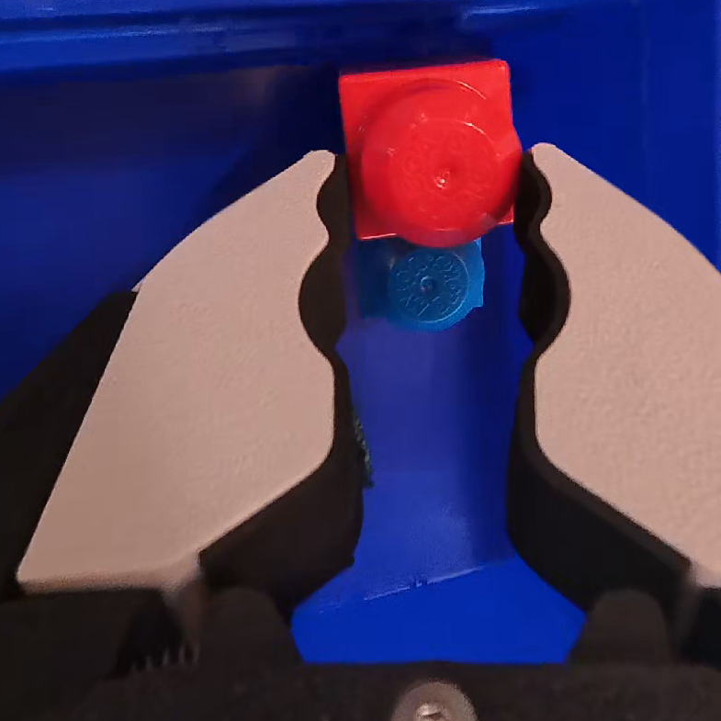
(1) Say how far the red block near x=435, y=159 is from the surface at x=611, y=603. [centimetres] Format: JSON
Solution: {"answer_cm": 7.4}
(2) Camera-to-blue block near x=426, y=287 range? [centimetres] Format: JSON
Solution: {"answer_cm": 15.6}
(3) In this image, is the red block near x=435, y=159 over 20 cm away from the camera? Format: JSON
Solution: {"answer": false}
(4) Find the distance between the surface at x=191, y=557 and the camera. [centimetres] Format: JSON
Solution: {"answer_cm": 7.0}
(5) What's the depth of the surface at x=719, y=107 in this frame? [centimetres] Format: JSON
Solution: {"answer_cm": 12.7}
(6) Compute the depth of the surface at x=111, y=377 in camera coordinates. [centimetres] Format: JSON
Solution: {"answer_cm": 8.6}
